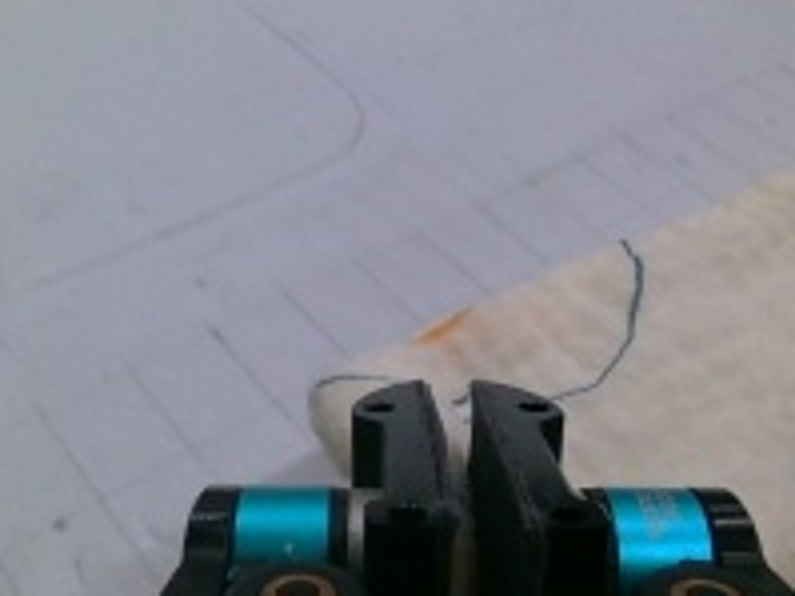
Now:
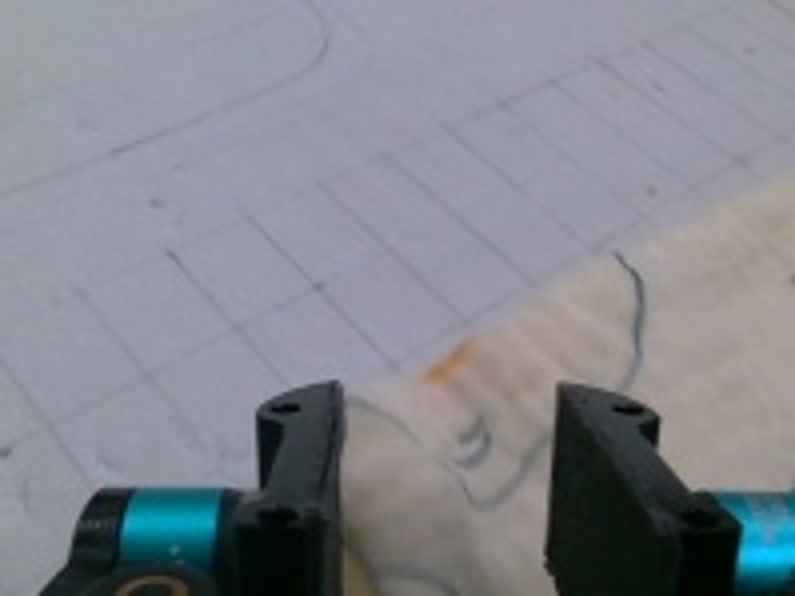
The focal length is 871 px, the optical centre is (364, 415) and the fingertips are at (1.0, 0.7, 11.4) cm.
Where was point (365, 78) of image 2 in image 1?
[399, 158]
